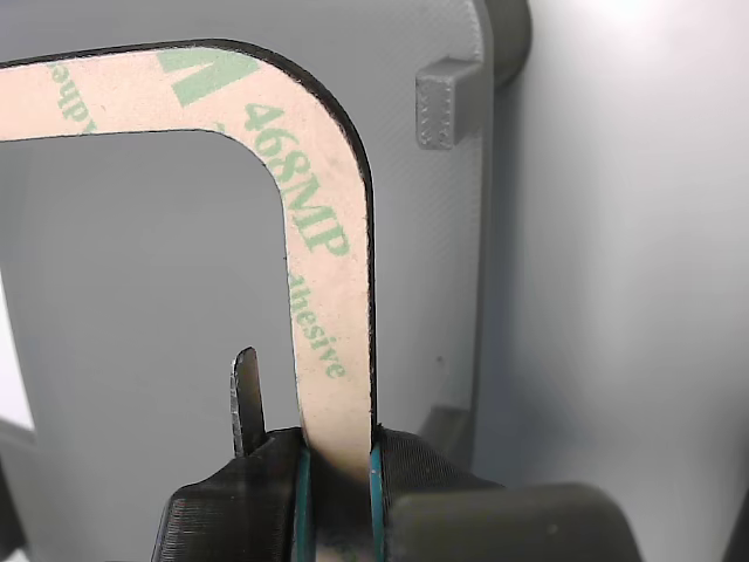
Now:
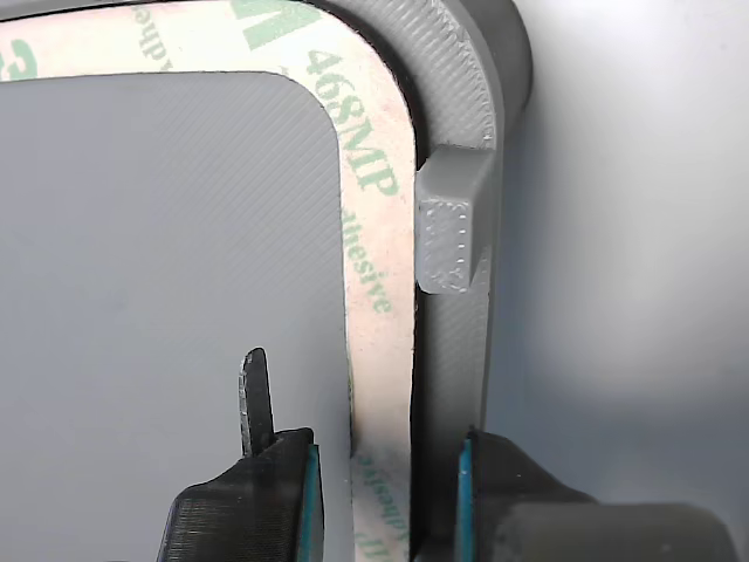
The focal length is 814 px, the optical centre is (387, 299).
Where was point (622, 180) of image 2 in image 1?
[607, 122]
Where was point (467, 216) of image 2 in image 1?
[451, 89]
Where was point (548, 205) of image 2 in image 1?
[546, 143]
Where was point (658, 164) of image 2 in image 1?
[637, 108]
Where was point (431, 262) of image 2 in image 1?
[426, 124]
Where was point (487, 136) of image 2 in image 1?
[476, 51]
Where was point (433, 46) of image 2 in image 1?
out of view
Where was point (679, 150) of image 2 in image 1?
[654, 96]
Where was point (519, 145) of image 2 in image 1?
[521, 92]
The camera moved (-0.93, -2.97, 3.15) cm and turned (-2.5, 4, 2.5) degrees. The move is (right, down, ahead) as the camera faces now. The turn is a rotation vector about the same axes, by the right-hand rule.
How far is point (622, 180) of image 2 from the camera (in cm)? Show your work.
Match in image 1: (607, 122)
Lens distortion: too large to triangulate
Depth ≈ 16.0 cm
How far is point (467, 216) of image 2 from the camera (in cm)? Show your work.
Match in image 1: (451, 89)
Lens distortion: too large to triangulate
Depth ≈ 9.3 cm
